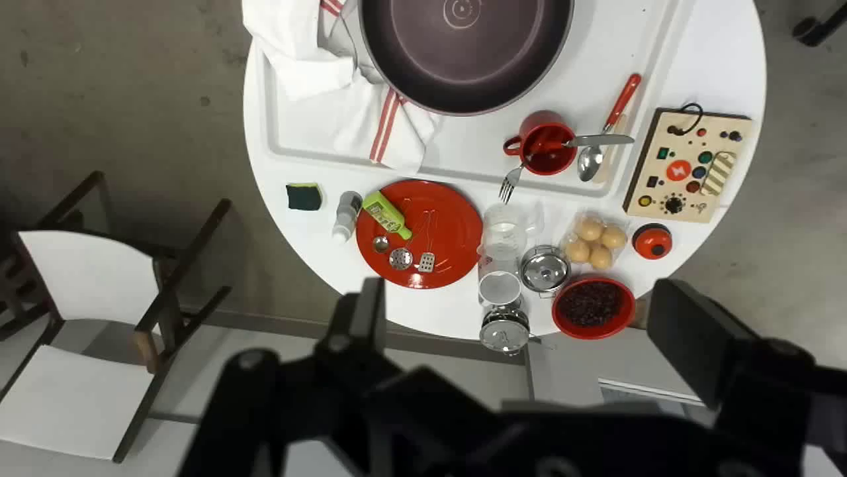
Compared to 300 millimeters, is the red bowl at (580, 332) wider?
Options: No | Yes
No
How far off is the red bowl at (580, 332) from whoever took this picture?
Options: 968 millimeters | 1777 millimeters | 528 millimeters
968 millimeters
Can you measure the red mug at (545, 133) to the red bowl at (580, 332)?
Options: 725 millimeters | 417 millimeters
417 millimeters
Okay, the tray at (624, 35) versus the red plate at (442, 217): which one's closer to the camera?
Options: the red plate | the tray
the tray
